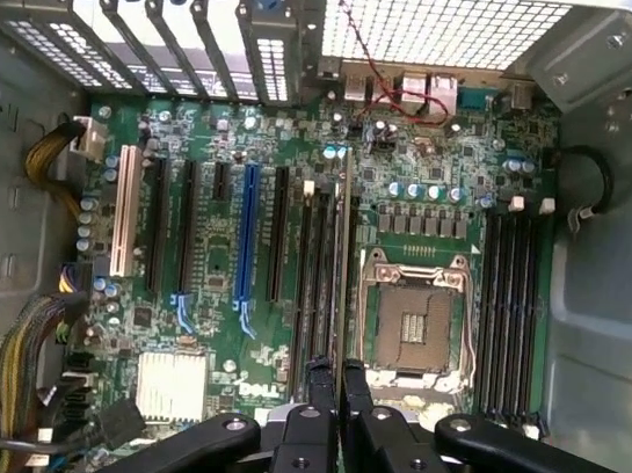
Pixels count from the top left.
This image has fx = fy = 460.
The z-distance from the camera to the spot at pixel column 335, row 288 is thirty centimetres.
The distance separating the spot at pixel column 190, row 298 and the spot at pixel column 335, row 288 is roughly ten centimetres.
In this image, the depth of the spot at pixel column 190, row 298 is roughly thirty centimetres.
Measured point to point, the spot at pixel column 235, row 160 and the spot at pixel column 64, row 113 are eleven centimetres apart.
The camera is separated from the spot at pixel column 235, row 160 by thirty-one centimetres.
